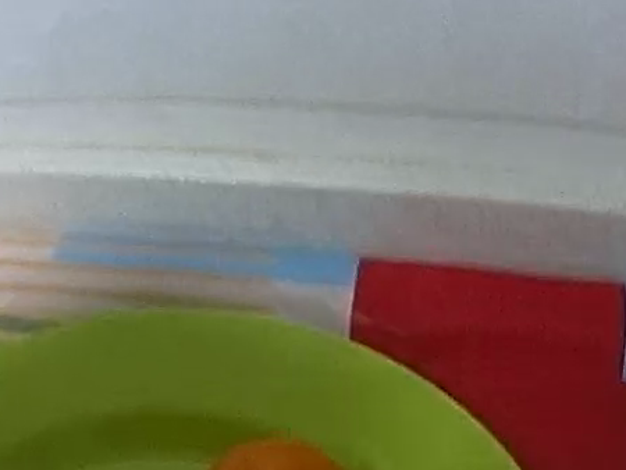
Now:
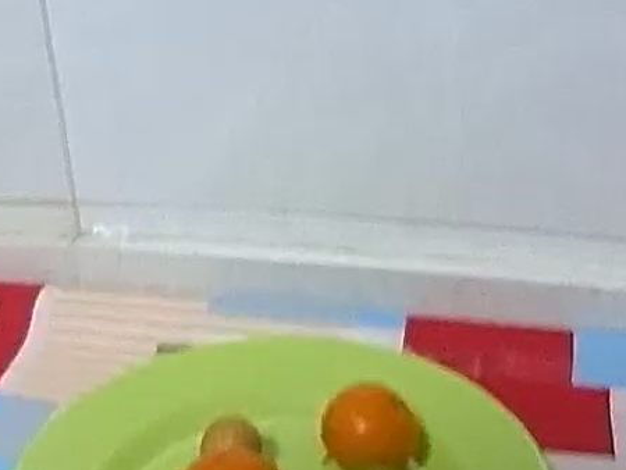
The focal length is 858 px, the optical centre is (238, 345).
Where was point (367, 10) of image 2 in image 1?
out of view
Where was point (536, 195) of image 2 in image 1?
[566, 68]
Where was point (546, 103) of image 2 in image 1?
out of view
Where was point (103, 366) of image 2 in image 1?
out of view
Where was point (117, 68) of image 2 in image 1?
out of view
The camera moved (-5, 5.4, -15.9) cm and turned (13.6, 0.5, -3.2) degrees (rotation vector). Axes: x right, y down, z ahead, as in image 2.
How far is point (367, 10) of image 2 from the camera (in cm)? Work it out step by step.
Same point in image 1: out of view, so can't triangulate
Estimated depth ≈ 37.0 cm
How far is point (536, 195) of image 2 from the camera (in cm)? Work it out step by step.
Same point in image 1: (566, 68)
Lens distortion: too large to triangulate
Estimated depth ≈ 39.7 cm
